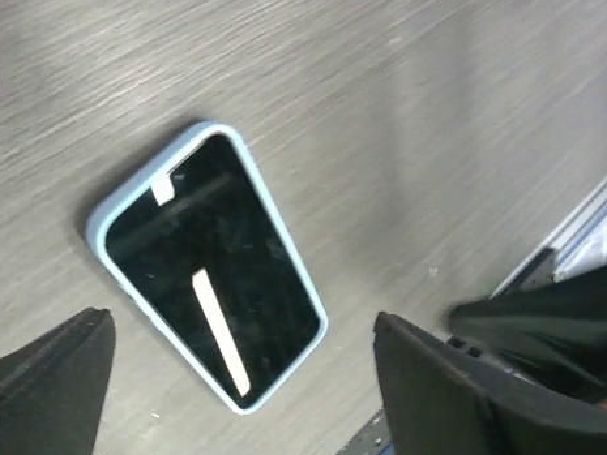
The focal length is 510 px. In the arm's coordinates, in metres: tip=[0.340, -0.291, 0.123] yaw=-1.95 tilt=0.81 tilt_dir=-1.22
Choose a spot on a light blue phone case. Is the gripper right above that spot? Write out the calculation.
Light blue phone case: pixel (120, 200)
Spot straight below the gripper: (119, 242)
Gap right in the image ≈ 0.003 m
Gap up in the image ≈ 0.017 m
Image right, in the arm's axes = (cos(yaw), sin(yaw)) = (cos(-1.95), sin(-1.95)) = (-0.370, -0.929)
Image up, in the arm's axes = (-sin(yaw), cos(yaw)) = (0.929, -0.370)
Move = gap right · image right + gap up · image up = 0.003 · (-0.370, -0.929) + 0.017 · (0.929, -0.370) = (0.015, -0.009) m
Goal = tip + move = (0.340, -0.291) + (0.015, -0.009) = (0.355, -0.300) m
Length of the move = √(0.015² + (-0.009)²) = 0.017 m
Lined up (within 0.02 m)? 0.017 < 0.02, so yes
